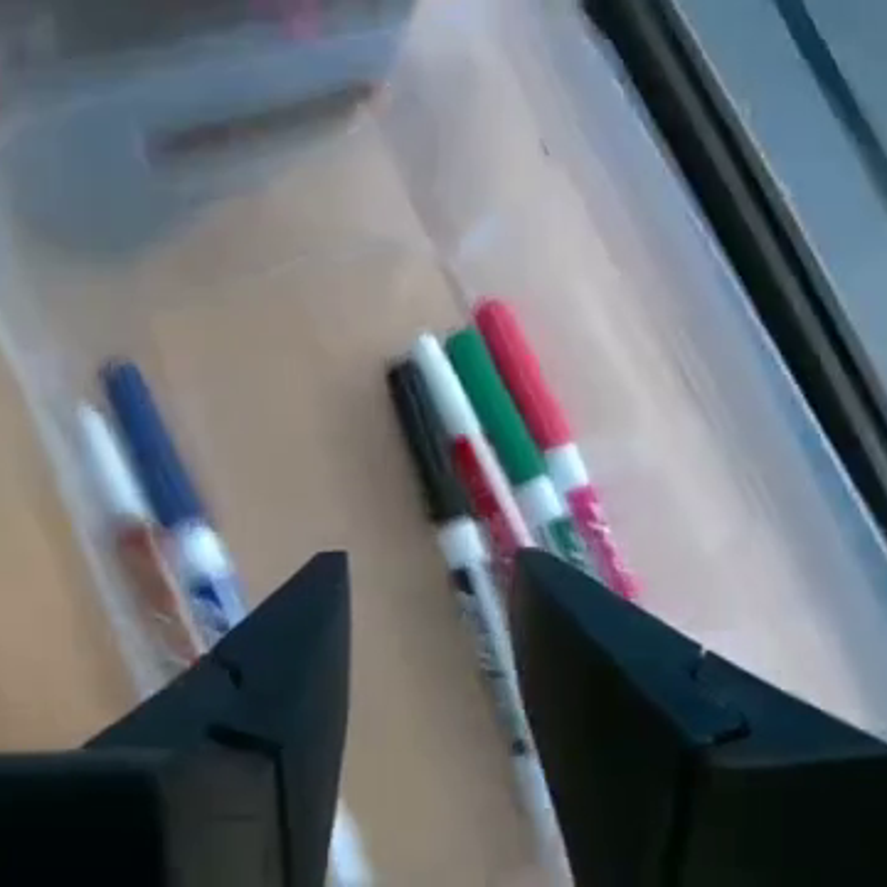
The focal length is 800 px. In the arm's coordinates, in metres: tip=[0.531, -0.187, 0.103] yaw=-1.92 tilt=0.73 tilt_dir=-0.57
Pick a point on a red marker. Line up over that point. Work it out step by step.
Red marker: at (498, 324)
Where the gripper would land: (328, 653)
Gap right in the picture ≈ 0.043 m
Gap up in the picture ≈ 0.088 m
Picture right, in the arm's axes = (cos(yaw), sin(yaw)) = (cos(-1.92), sin(-1.92)) = (-0.342, -0.940)
Picture up, in the arm's axes = (-sin(yaw), cos(yaw)) = (0.940, -0.342)
Move = gap right * picture right + gap up * picture up = 0.043 * (-0.342, -0.940) + 0.088 * (0.940, -0.342) = (0.068, -0.071) m
New position = tip + move = (0.531, -0.187) + (0.068, -0.071) = (0.599, -0.258) m
Distance to move = sqrt(0.068^2 + (-0.071)^2) = 0.098 m
Lined up to begin with (within 0.02 m)? 0.098 >= 0.02, so no
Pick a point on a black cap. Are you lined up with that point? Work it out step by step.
Black cap: at (410, 392)
Where the gripper would land: (328, 653)
Gap right in the picture ≈ 0.018 m
Gap up in the picture ≈ 0.066 m
Picture right, in the arm's axes = (cos(yaw), sin(yaw)) = (cos(-1.92), sin(-1.92)) = (-0.342, -0.940)
Picture up, in the arm's axes = (-sin(yaw), cos(yaw)) = (0.940, -0.342)
Move = gap right * picture right + gap up * picture up = 0.018 * (-0.342, -0.940) + 0.066 * (0.940, -0.342) = (0.056, -0.039) m
New position = tip + move = (0.531, -0.187) + (0.056, -0.039) = (0.587, -0.226) m
Distance to move = sqrt(0.056^2 + (-0.039)^2) = 0.068 m
Lined up (within 0.02 m)? 0.068 >= 0.02, so no
